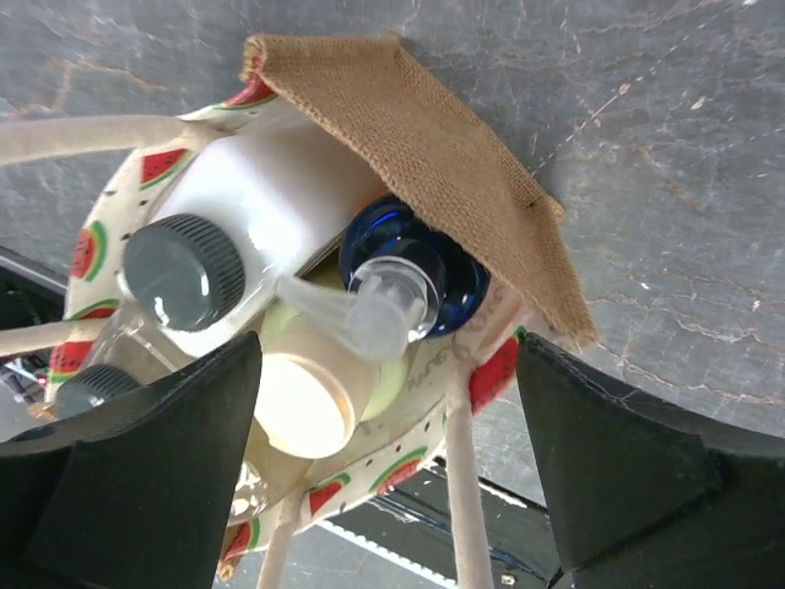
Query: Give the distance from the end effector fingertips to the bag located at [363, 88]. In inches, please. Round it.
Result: 4 in
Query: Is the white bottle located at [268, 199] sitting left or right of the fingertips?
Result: left
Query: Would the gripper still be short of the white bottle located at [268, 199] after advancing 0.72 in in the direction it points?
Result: yes
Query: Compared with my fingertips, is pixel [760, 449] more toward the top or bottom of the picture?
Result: bottom
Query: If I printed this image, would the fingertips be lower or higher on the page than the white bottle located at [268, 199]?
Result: lower
